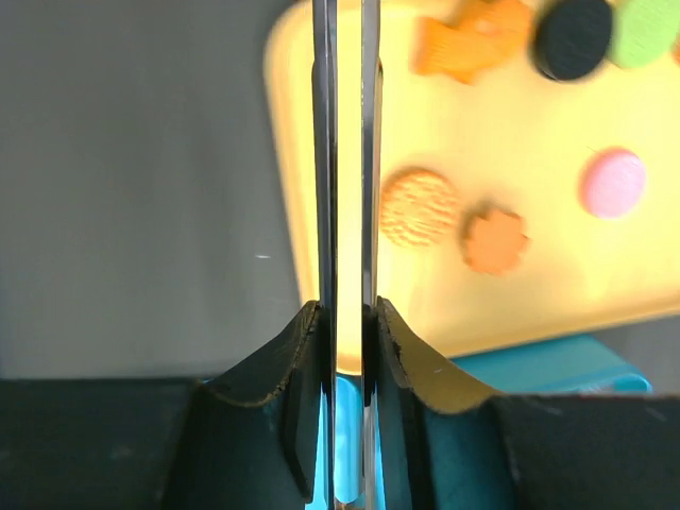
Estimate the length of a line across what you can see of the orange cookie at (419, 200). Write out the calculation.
Physical size ≈ 4.6 cm
Endpoints: (419, 169), (419, 245)
Size in pixels = 245 − 169 = 76 px
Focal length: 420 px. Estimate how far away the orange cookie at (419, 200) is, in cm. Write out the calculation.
Distance from the camera = focal length × physical size / size in pixels = 420 × 4.6 / 76 = 25.4 cm
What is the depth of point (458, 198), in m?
0.258
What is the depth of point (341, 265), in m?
0.257
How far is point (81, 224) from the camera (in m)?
0.227
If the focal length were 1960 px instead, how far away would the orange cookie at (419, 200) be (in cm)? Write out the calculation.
Distance from the camera = focal length × physical size / size in pixels = 1960 × 4.6 / 76 = 118.6 cm
